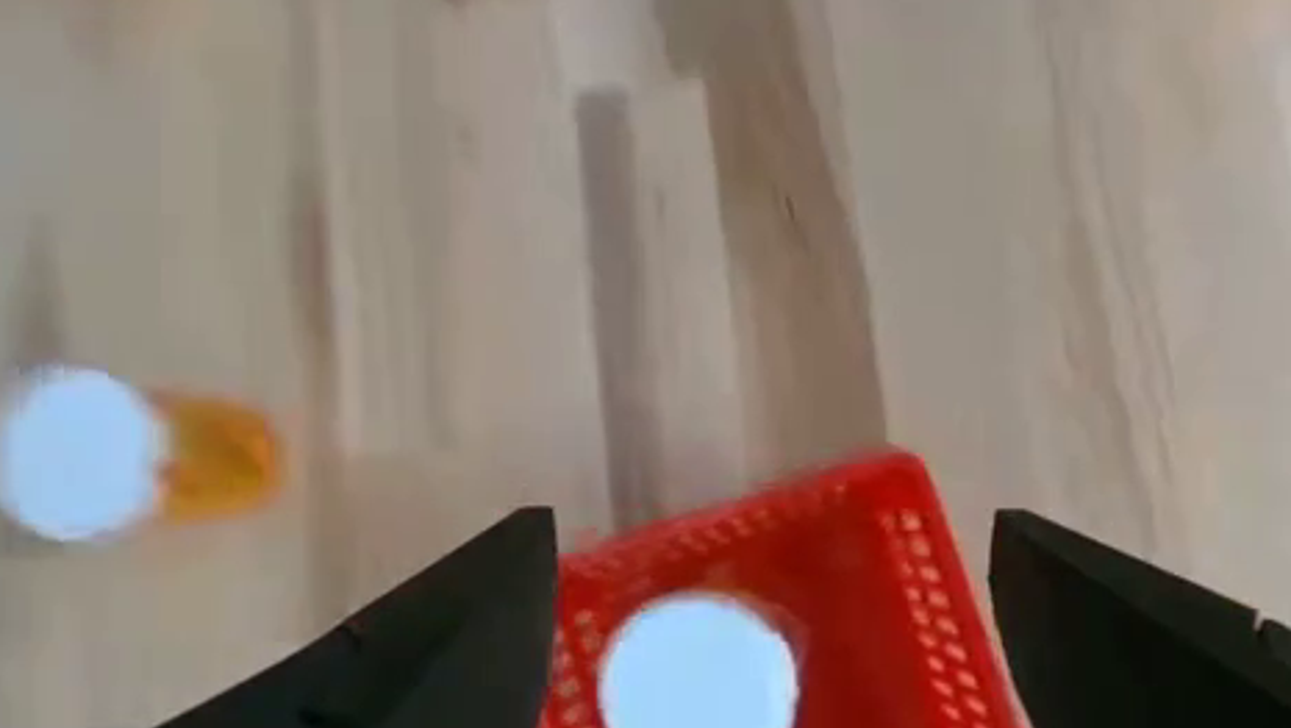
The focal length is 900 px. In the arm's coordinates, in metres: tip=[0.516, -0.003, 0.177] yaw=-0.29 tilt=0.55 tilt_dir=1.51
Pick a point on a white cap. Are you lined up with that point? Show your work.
White cap: pixel (701, 665)
Where the gripper would land: (814, 545)
Error right in the picture ≈ -0.025 m
Error up in the picture ≈ -0.027 m
Picture right, in the arm's axes = (cos(yaw), sin(yaw)) = (cos(-0.29), sin(-0.29)) = (0.958, -0.286)
Picture up, in the arm's axes = (-sin(yaw), cos(yaw)) = (0.286, 0.958)
Move = error right × picture right + error up × picture up = -0.025 × (0.958, -0.286) + (-0.027) × (0.286, 0.958) = (-0.032, -0.019) m
Target = tip + move = (0.516, -0.003) + (-0.032, -0.019) = (0.484, -0.022) m
Distance to move = √((-0.032)² + (-0.019)²) = 0.037 m
Lined up (within 0.02 m)? 0.037 ≥ 0.02, so no
